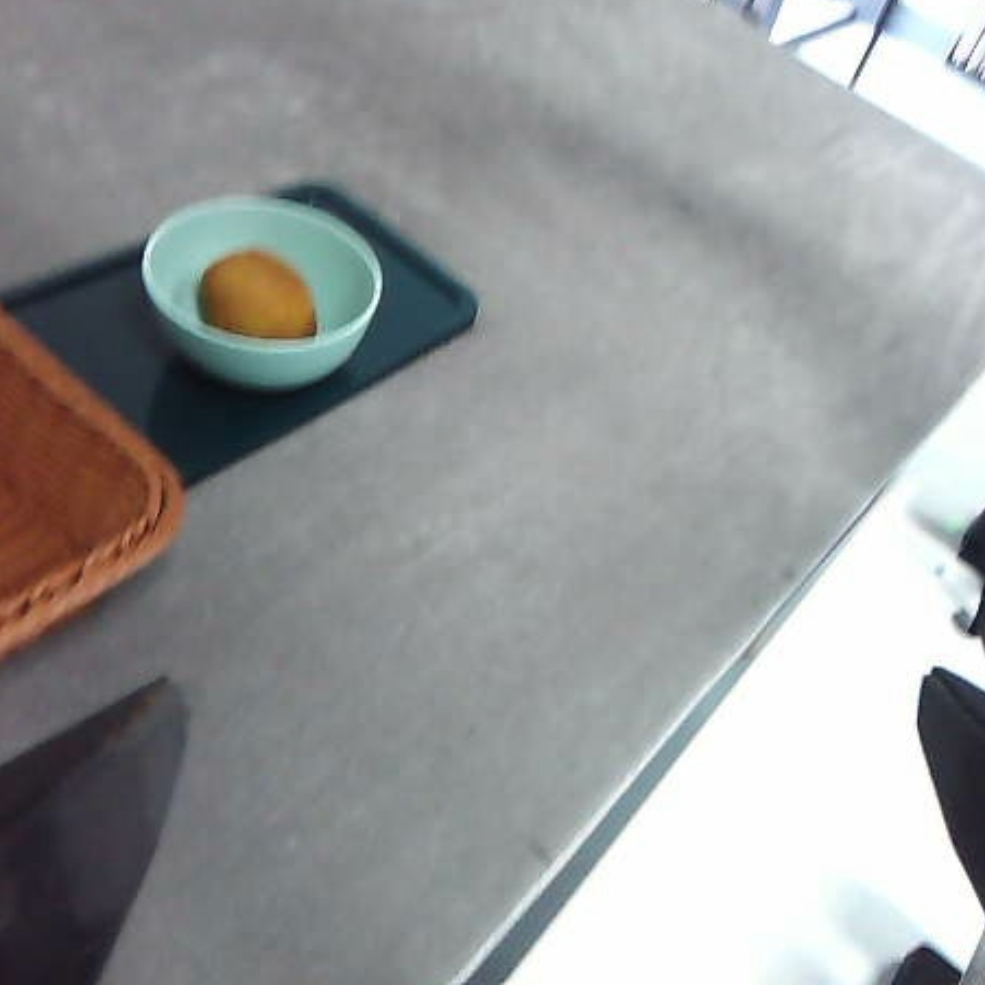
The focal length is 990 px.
the yellowish fruit @ (x=258, y=293) how wide
5.9 centimetres

distance the yellowish fruit @ (x=258, y=293) and the bowl @ (x=280, y=363)
4.3 centimetres

